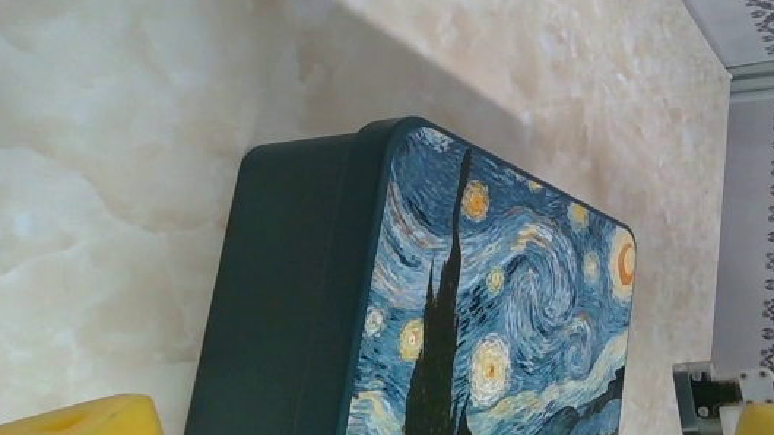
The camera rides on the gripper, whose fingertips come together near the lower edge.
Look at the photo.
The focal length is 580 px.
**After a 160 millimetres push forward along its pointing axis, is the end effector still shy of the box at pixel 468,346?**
No

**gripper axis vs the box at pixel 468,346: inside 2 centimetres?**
No

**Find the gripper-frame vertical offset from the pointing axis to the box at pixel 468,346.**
Down: 40 millimetres

